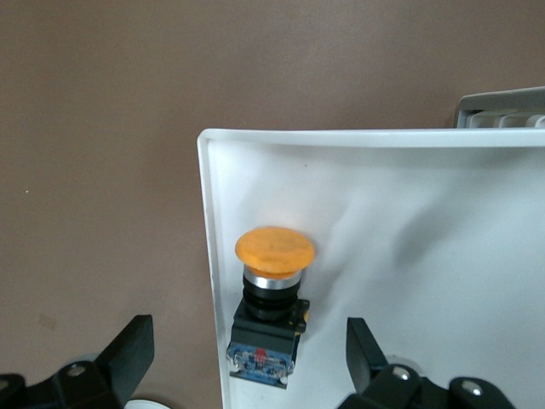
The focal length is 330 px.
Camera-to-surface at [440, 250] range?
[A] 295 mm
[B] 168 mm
[B]
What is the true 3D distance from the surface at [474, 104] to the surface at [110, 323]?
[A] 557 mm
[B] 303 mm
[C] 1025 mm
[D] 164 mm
[A]
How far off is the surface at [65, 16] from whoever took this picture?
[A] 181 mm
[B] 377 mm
[B]
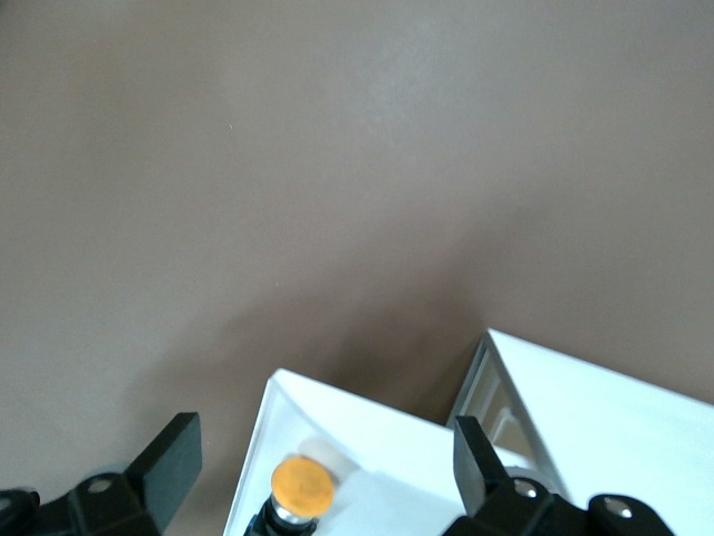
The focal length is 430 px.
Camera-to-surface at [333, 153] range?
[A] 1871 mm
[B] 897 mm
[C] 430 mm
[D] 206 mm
[C]
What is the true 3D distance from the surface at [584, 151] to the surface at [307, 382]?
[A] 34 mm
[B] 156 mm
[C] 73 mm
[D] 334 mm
[D]
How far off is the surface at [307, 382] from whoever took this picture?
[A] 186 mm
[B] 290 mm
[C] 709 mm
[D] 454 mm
[B]
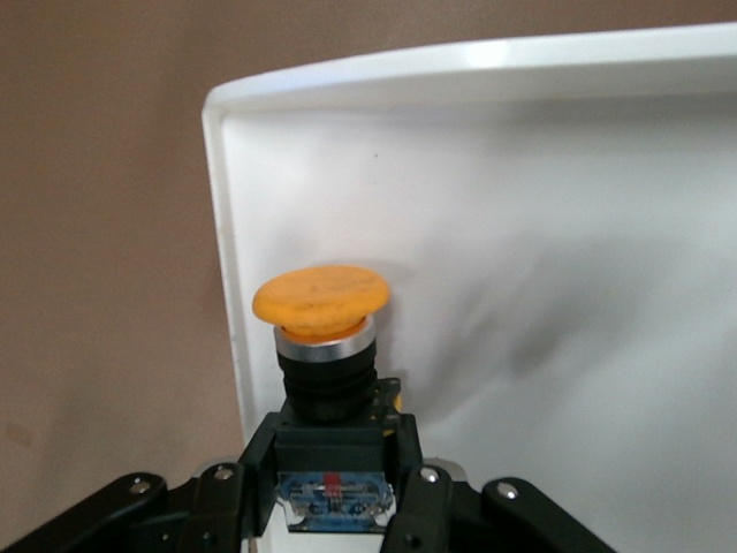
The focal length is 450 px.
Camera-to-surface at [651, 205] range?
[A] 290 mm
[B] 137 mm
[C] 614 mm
[B]
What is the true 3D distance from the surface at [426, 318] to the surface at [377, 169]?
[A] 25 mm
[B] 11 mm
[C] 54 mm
[C]
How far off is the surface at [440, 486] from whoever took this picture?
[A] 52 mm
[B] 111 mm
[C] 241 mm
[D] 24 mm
[B]
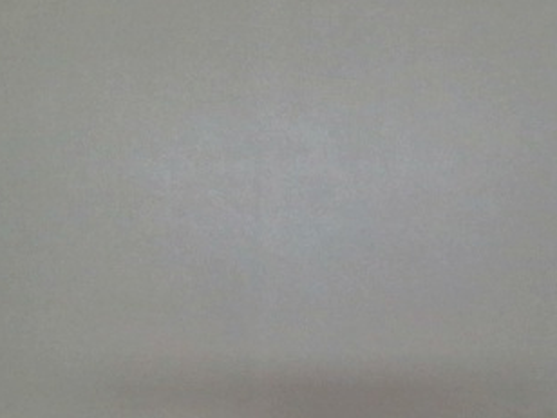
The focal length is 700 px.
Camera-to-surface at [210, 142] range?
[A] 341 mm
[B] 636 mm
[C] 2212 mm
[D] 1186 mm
[B]
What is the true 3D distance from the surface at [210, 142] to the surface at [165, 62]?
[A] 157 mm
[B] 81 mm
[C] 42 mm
[B]
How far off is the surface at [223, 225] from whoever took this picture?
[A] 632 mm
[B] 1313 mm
[A]
